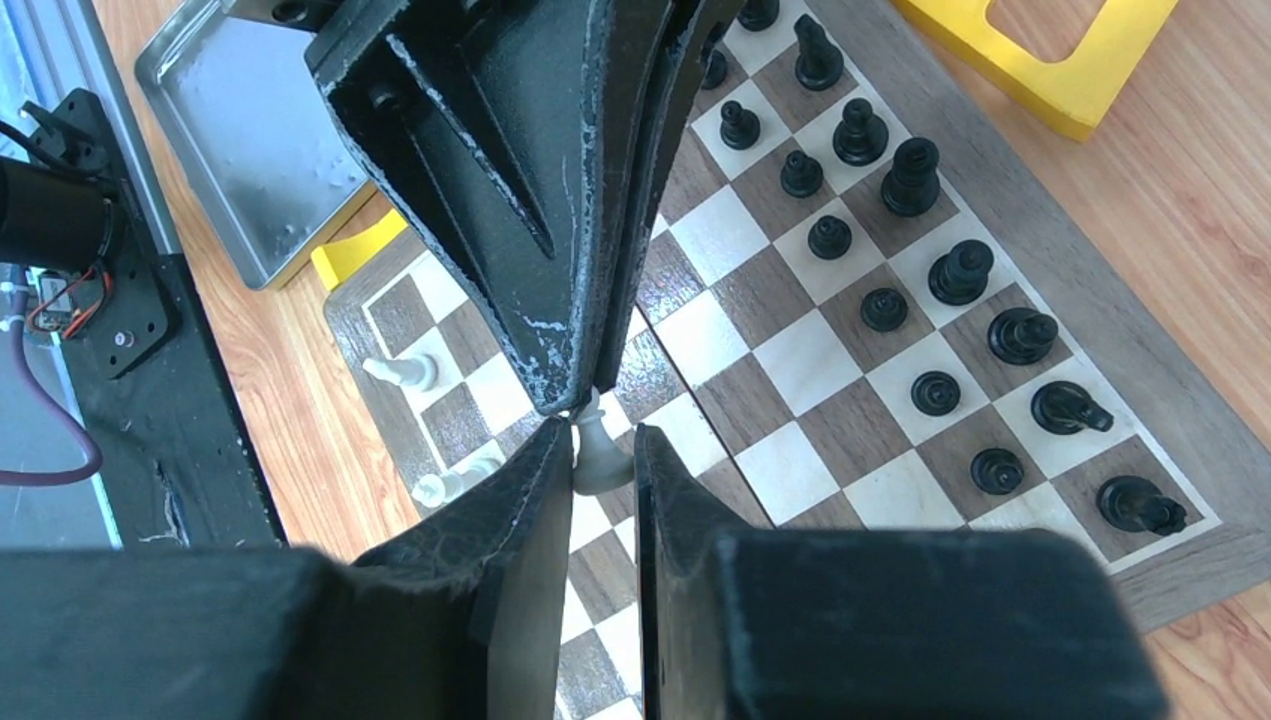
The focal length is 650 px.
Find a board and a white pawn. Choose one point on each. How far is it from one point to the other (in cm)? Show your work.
Board: at (769, 383), depth ≈ 24.8 cm
White pawn: at (408, 374), depth ≈ 28.9 cm
Gap across the image ≈ 15.3 cm
Depth gap = 28.9 - 24.8 = 4.1 cm
Distance = √(gap across the image² + depth gap²) = √(15.3² + 4.1²) = 15.8 cm
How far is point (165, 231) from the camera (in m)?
0.417
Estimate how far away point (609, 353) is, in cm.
14.3
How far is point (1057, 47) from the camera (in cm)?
23.9
